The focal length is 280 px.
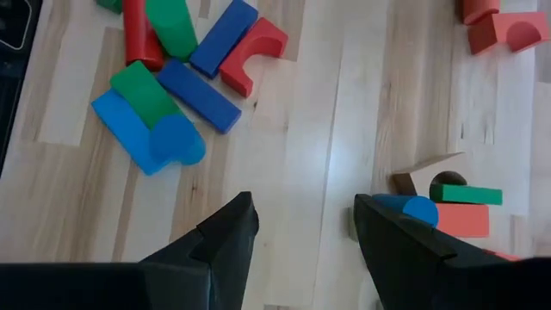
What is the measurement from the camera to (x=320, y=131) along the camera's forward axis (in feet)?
0.879

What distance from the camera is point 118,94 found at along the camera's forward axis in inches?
9.05

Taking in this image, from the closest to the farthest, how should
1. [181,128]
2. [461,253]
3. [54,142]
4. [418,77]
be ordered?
[461,253]
[181,128]
[54,142]
[418,77]

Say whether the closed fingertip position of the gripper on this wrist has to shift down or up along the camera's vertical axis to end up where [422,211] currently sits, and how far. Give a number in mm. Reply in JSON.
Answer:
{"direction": "down", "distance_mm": 22}

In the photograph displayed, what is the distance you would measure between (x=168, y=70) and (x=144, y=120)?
1.86 inches

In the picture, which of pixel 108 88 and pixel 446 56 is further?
pixel 446 56

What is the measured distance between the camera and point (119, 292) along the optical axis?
3.6 centimetres

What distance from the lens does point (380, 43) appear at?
285 mm

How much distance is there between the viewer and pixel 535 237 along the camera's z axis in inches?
11.31

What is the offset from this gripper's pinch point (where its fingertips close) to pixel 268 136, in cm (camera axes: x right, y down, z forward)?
(-2.2, -3.8, 15.2)

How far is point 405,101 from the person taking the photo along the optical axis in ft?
0.927

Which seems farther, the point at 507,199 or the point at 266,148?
the point at 507,199

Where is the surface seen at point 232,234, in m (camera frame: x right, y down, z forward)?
(-0.012, 0.020, 0.072)

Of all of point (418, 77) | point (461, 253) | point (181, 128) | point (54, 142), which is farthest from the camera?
point (418, 77)

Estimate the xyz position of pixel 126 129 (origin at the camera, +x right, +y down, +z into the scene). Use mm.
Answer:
(-126, -23, 230)

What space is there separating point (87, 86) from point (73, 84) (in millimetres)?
11

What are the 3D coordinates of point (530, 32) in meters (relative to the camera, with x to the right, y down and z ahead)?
(0.253, -0.127, 0.282)

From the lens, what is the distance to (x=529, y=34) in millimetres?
284

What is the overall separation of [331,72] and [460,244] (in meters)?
0.234

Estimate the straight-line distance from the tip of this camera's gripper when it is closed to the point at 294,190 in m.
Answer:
0.151

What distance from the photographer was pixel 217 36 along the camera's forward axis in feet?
0.812

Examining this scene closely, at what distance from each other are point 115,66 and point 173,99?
0.058 metres

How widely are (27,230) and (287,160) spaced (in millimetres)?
223

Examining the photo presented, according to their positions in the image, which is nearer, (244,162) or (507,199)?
(244,162)

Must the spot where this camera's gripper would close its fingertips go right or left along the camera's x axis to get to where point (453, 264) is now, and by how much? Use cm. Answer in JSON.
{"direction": "right", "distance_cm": 2.4}

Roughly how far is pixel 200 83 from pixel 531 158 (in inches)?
13.63

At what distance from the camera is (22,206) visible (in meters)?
0.228
